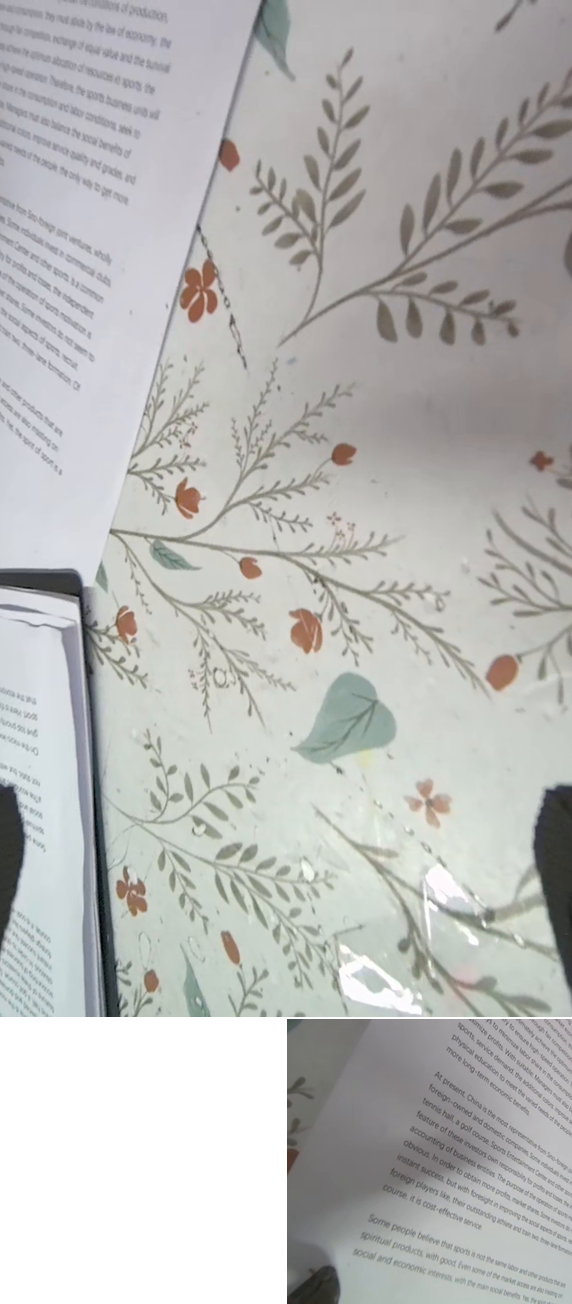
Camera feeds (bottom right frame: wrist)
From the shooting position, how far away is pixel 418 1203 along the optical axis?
11.8 centimetres

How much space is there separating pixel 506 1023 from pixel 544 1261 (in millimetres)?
133

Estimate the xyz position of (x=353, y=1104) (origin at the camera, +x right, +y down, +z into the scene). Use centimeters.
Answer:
(-2.9, -2.1, 10.3)

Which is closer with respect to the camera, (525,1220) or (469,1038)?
(469,1038)

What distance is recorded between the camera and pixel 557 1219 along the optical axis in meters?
0.16

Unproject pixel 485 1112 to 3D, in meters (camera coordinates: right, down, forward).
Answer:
(0.029, -0.024, 0.126)

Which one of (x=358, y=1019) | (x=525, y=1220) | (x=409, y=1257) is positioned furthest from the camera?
(x=525, y=1220)

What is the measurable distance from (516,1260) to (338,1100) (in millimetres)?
120

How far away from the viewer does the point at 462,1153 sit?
124mm

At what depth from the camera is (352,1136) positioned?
105 mm

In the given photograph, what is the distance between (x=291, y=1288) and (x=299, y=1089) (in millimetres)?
67

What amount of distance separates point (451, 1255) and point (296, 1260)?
0.210 ft

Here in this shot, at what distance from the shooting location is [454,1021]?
0.374ft

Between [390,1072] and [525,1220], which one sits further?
[525,1220]

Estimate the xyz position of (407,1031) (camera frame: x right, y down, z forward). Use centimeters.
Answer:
(-0.9, -5.2, 10.7)

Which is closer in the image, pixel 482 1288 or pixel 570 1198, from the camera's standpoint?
pixel 482 1288

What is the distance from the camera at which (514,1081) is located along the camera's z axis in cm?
13.1

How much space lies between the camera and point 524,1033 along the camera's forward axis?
13.0cm

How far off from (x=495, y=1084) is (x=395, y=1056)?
2.05 inches

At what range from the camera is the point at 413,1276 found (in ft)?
0.40

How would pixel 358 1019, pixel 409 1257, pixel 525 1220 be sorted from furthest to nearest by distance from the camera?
pixel 525 1220, pixel 409 1257, pixel 358 1019

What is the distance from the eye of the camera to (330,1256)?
0.11m

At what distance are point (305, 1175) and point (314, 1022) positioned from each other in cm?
5.2
